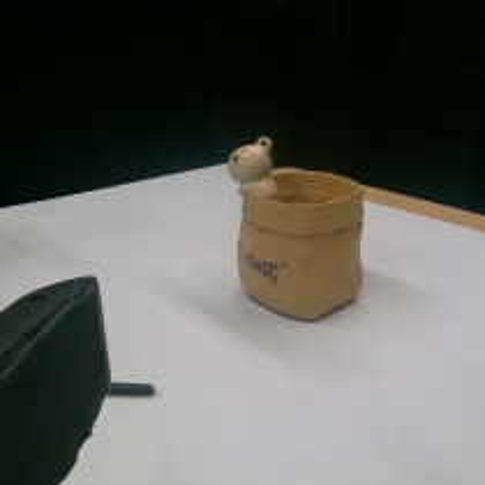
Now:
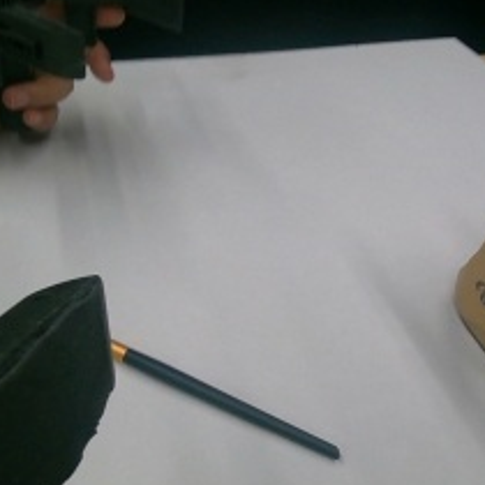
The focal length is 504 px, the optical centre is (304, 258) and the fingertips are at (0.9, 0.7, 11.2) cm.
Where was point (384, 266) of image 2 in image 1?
[184, 286]
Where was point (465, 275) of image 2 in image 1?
[239, 261]
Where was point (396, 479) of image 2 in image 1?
[206, 393]
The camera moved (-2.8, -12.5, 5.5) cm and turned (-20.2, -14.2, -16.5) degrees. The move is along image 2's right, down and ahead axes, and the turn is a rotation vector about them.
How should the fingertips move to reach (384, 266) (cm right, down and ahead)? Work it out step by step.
In image 1: (184, 286)
Lens distortion: small
Corrected for the turn = (184, 286) rotated by (20.2, 14.2, 16.5) degrees = (331, 88)
Parallax in y = 88 - 266 = -178 px
Pixels from centre = 88 - 258 = -170 px
Depth = (focal length * move down - pixels from centre * move ahead) / parallax = (504 * (-12.5) - (-170) * 5.5) / (-178) = (-6300 - (-935)) / (-178) = -5365 / (-178) = 30.1 cm
Right of the camera = (x - centre x) * depth / focal length = (384 - 304) * 30.1 / 504 = 4.8 cm
Down from the camera = (y - centre y) * depth / focal length = (266 - 258) * 30.1 / 504 = 0.5 cm
Offset = (right, down, depth) - fingertips = (4.8, 0.5, 30.1) - (0.9, 0.7, 11.2) = (3.9, -0.2, 18.9) cm
Between the fingers? no
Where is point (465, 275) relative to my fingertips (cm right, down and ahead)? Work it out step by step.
In image 1: (239, 261)
Lens distortion: small
Corrected for the turn = (239, 261) rotated by (20.2, 14.2, 16.5) degrees = (393, 76)
Parallax in y = 76 - 275 = -199 px
Pixels from centre = 76 - 258 = -182 px
Depth = (focal length * move down - pixels from centre * move ahead) / parallax = (504 * (-12.5) - (-182) * 5.5) / (-199) = (-6300 - (-1001)) / (-199) = -5299 / (-199) = 26.6 cm
Right of the camera = (x - centre x) * depth / focal length = (465 - 304) * 26.6 / 504 = 8.5 cm
Down from the camera = (y - centre y) * depth / focal length = (275 - 258) * 26.6 / 504 = 0.9 cm
Offset = (right, down, depth) - fingertips = (8.5, 0.9, 26.6) - (0.9, 0.7, 11.2) = (7.6, 0.2, 15.4) cm
Between the fingers? no
